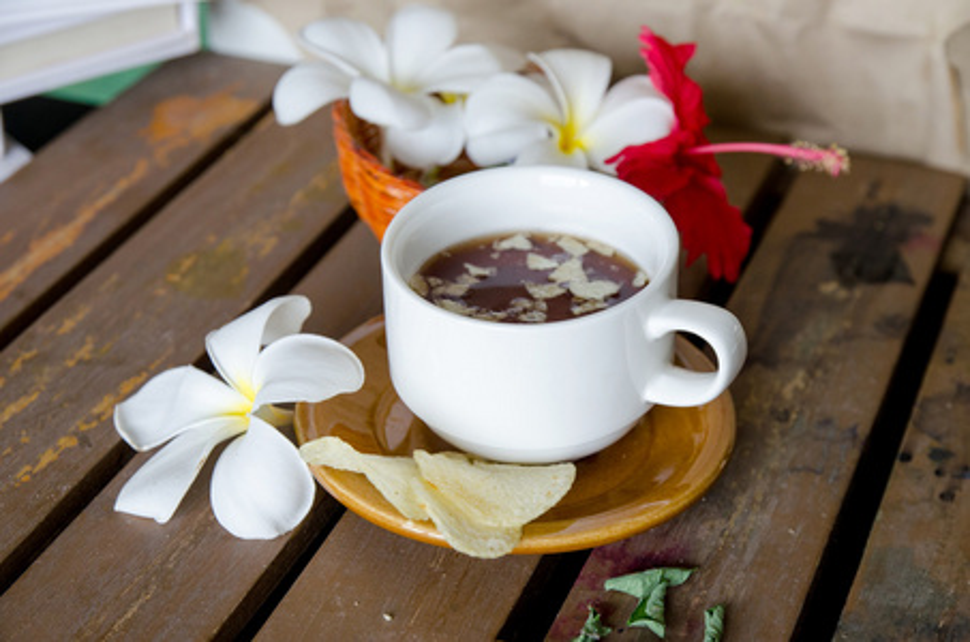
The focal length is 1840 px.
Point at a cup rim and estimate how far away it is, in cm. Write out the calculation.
Location: (512, 230)
Edges: (382, 242), (677, 242)
Size in the image = 677 - 382 = 295 px
True size: about 9.4 cm
Distance from the camera = focal length * true size / size in the image = 1840 * 9.4 / 295 = 58.6 cm
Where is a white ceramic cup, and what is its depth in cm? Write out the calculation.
Location: (557, 356)
Edges: (386, 292), (741, 360)
Size in the image = sqrt((741 - 386)^2 + (360 - 292)^2) = 361 px
True size: about 10.7 cm
Distance from the camera = focal length * true size / size in the image = 1840 * 10.7 / 361 = 54.5 cm
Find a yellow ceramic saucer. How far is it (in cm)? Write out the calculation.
Location: (600, 478)
Edges: (296, 435), (716, 478)
Size in the image = sqrt((716 - 296)^2 + (478 - 435)^2) = 422 px
True size: about 13.0 cm
Distance from the camera = focal length * true size / size in the image = 1840 * 13.0 / 422 = 56.7 cm
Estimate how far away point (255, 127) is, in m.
0.78
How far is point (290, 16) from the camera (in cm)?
85.0
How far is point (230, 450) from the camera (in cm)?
56.7
